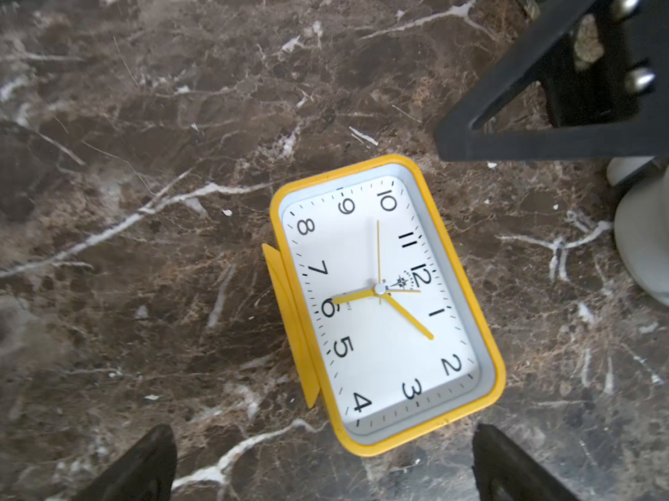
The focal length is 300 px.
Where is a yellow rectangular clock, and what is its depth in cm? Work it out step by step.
Pixel: (397, 353)
Opposite edges: (316, 176), (426, 432)
Apparent size = √((426 - 316)² + (432 - 176)²) = 279 px
Real size ≈ 14.7 cm
Distance = focal length · real size / apparent size = 300 · 14.7 / 279 = 15.8 cm
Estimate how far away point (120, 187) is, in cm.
21.6
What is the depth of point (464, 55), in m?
0.265
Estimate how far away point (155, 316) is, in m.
0.196
